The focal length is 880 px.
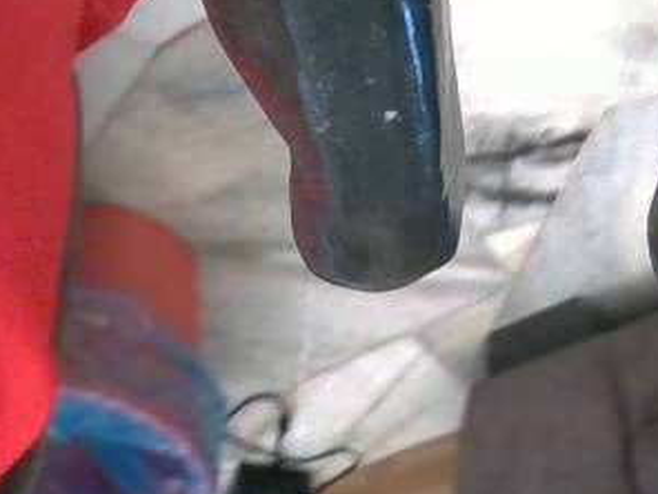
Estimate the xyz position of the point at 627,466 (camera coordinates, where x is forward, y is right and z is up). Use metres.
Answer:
(0.786, 0.280, -0.207)

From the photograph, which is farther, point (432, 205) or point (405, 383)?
point (405, 383)

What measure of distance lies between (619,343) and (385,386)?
321 millimetres

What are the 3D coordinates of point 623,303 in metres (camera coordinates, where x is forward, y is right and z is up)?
(0.980, 0.342, -0.066)

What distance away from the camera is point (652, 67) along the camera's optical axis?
2.564 ft

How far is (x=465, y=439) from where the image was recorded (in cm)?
90.7

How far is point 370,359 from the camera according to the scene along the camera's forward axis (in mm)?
1052

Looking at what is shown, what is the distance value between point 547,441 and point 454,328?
0.21 metres

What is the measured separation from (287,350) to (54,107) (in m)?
0.64

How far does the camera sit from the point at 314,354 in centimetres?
105.0

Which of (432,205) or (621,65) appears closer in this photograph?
(432,205)

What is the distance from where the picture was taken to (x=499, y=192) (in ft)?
2.90

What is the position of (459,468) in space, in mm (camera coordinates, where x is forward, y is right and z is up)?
(888, 134, -229)

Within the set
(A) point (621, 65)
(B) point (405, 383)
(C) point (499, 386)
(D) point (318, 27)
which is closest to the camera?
(D) point (318, 27)

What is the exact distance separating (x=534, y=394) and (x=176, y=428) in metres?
0.36

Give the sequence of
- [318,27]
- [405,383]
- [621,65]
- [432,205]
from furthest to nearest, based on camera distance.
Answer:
[405,383] > [621,65] > [432,205] > [318,27]

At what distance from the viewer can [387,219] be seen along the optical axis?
0.08 meters

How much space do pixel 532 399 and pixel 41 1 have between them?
61.5cm

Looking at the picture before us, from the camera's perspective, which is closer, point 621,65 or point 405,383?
point 621,65

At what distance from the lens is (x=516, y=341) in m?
0.98

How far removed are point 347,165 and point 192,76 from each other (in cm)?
77.2

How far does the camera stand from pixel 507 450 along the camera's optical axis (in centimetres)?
86.7

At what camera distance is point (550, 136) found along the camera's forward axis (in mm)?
835
